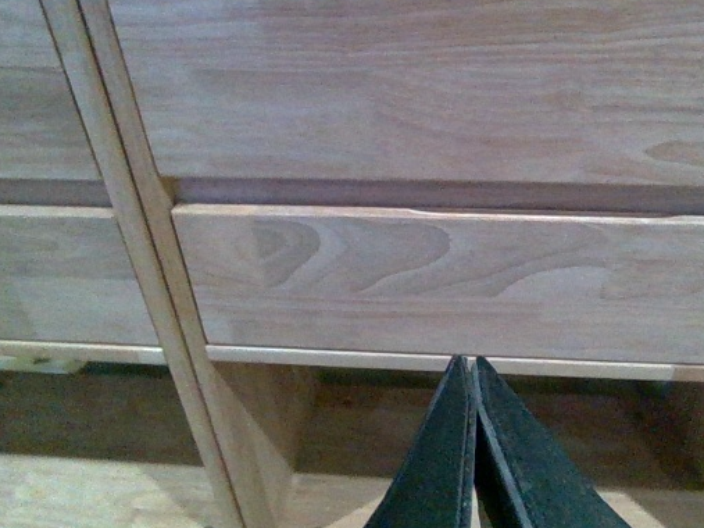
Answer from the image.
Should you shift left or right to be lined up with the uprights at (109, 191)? Left
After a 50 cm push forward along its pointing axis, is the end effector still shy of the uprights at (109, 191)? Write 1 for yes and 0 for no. 0
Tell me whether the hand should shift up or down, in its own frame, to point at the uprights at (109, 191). Down
